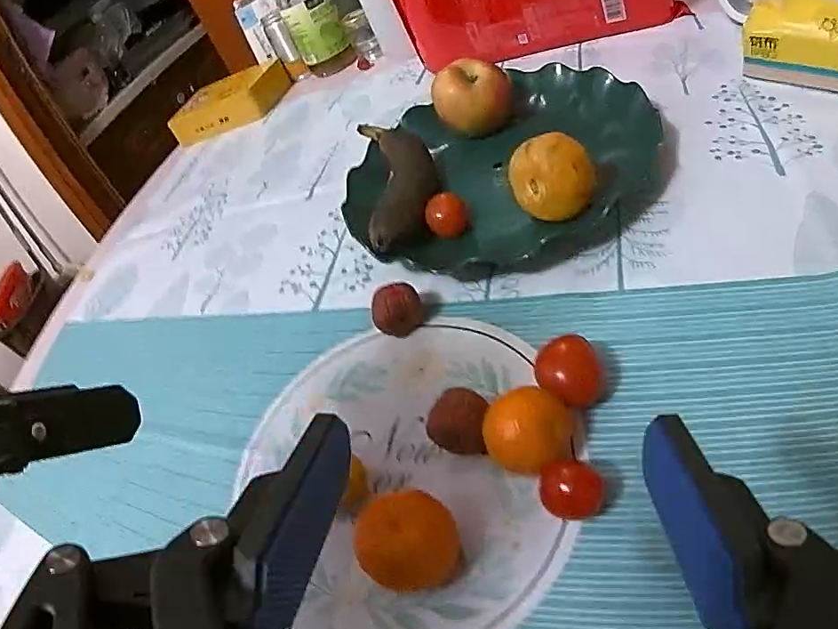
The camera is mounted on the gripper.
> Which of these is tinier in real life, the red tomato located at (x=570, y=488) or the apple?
red tomato
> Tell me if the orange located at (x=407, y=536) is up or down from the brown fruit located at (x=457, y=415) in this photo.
down
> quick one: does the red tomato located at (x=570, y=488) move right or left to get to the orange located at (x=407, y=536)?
left
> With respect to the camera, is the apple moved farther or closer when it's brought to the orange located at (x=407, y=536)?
closer
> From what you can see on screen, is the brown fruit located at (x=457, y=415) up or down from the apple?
down
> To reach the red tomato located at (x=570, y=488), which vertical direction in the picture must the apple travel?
down
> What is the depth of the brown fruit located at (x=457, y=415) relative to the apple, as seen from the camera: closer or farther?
closer
